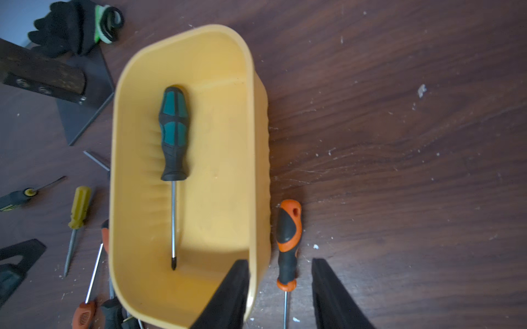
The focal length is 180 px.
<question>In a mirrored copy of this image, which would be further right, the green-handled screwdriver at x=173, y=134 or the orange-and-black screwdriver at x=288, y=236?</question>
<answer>the green-handled screwdriver</answer>
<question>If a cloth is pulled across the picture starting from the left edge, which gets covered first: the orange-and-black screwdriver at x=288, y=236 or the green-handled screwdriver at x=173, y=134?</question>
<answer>the green-handled screwdriver</answer>
